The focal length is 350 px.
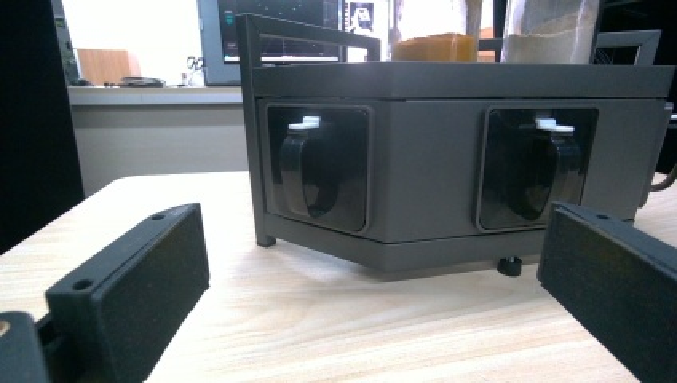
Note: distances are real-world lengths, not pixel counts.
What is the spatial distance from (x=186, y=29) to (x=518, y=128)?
3979mm

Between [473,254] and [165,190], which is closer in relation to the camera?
[473,254]

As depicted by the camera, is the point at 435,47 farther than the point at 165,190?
No

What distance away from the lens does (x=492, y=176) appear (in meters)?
0.184

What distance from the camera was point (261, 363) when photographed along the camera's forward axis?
140 mm

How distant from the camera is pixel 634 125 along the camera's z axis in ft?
0.653

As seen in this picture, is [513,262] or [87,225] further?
[87,225]

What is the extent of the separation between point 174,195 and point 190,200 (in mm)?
28

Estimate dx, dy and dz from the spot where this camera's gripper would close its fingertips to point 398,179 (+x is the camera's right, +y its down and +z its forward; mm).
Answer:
(20, -12, 60)

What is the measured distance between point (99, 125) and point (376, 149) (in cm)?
161.6

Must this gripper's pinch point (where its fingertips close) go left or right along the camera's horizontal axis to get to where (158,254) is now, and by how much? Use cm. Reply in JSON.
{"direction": "left", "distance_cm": 4.7}

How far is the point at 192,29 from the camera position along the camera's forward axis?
345.6 cm

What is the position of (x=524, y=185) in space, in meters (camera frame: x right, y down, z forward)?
(0.102, -0.003, 0.187)

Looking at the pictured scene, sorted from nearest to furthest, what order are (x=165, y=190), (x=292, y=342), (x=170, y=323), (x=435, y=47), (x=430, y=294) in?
(x=170, y=323)
(x=292, y=342)
(x=430, y=294)
(x=435, y=47)
(x=165, y=190)

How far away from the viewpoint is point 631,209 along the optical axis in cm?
21.7

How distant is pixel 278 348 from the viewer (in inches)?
5.81

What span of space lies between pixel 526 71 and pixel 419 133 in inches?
2.58

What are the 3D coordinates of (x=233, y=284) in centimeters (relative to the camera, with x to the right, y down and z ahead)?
(-5.8, 5.3, 19.6)

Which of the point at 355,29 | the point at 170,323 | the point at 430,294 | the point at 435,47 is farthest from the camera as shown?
the point at 355,29

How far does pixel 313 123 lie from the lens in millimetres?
178

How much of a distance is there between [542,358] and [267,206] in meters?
0.166

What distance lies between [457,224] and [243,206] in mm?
201

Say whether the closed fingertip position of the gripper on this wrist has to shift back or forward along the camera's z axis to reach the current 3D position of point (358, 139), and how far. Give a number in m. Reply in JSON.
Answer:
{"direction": "forward", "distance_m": 0.060}

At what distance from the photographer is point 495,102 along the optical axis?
0.175 metres

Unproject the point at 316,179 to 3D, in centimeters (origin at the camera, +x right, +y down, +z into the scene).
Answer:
(-1.1, -0.6, 18.2)

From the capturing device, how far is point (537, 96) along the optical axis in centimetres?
18.0

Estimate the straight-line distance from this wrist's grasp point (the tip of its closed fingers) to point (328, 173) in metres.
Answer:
0.075
